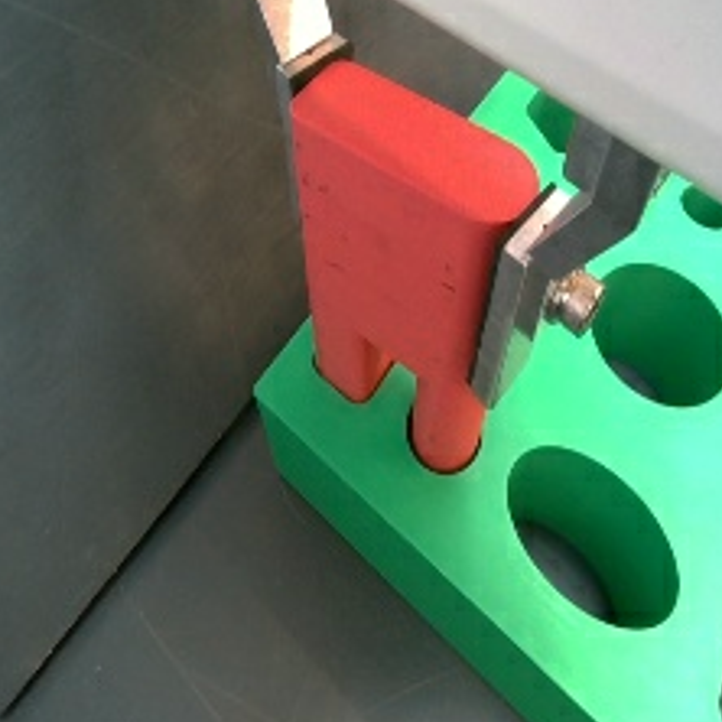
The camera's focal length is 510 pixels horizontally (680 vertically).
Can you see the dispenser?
no
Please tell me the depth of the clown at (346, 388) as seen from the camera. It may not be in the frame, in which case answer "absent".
absent
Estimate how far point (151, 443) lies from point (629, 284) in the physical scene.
Close to 212 mm.
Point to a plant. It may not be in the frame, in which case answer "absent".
absent
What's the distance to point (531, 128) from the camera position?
I'd say 231 mm.
